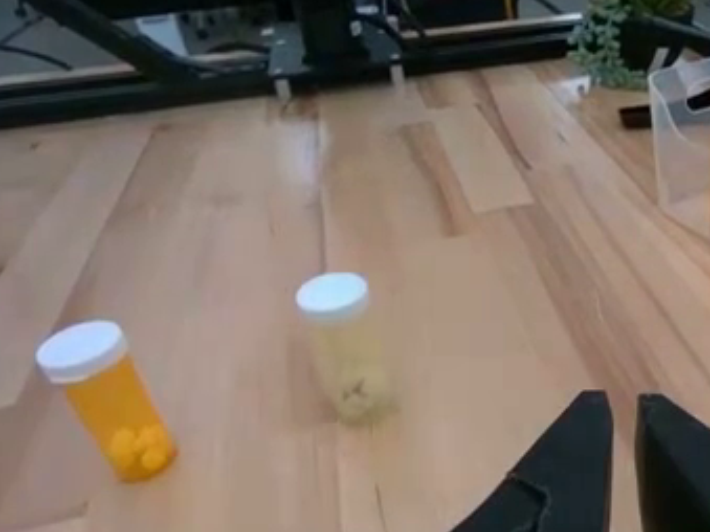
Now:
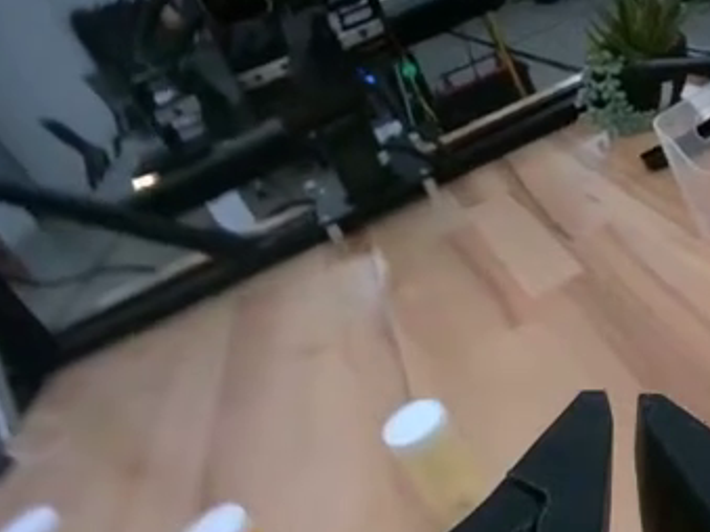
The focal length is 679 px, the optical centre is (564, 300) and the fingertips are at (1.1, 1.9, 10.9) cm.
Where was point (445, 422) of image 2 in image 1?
[364, 303]
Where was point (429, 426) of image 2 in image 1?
[347, 302]
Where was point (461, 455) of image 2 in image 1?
[370, 344]
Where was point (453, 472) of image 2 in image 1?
[357, 358]
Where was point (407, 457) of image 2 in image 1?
[316, 325]
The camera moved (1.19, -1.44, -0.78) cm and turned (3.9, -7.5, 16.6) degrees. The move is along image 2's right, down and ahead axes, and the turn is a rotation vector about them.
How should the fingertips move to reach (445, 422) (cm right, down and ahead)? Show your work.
Match in image 1: (364, 303)
Lens distortion: small
With the camera's turn undone = (364, 303) rotated by (-3.9, 7.5, -16.6) degrees = (471, 391)
Parallax in y = 391 - 422 = -31 px
Pixels from centre = 391 - 300 = 91 px
Depth = (focal length * move down - pixels from centre * move ahead) / parallax = (679 * (-1.44) - 91 * (-0.78)) / (-31) = (-977.76 - (-70.98)) / (-31) = -906.78 / (-31) = 29.3 cm
Right of the camera = (x - centre x) * depth / focal length = (445 - 564) * 29.3 / 679 = -5.1 cm
Down from the camera = (y - centre y) * depth / focal length = (422 - 300) * 29.3 / 679 = 5.3 cm
From the fingertips = (right, down, depth) - fingertips = (-5.1, 5.3, 29.3) - (1.1, 1.9, 10.9) = (-6.2, 3.4, 18.4) cm
Is that point where the fingertips would close? no
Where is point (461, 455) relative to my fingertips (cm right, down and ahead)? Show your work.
Match in image 1: (370, 344)
Lens distortion: small
With the camera's turn undone = (370, 344) rotated by (-3.9, 7.5, -16.6) degrees = (487, 429)
Parallax in x = 487 - 461 = 26 px
Pixels from centre = 487 - 564 = -77 px
Depth = (focal length * move right - pixels from centre * move ahead) / parallax = (679 * 1.19 - (-77) * (-0.78)) / 26 = (808.01 - 60.06) / 26 = 747.95 / 26 = 28.8 cm
Right of the camera = (x - centre x) * depth / focal length = (461 - 564) * 28.8 / 679 = -4.4 cm
Down from the camera = (y - centre y) * depth / focal length = (455 - 300) * 28.8 / 679 = 6.6 cm
From the fingertips = (right, down, depth) - fingertips = (-4.4, 6.6, 28.8) - (1.1, 1.9, 10.9) = (-5.5, 4.7, 17.9) cm
Is that point where the fingertips would close? no
